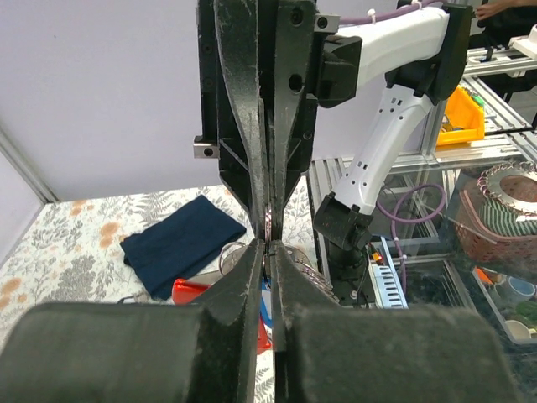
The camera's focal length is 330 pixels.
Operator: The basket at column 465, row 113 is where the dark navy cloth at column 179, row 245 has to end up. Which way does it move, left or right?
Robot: Right.
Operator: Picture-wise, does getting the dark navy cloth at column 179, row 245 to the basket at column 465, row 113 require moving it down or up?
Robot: Up.
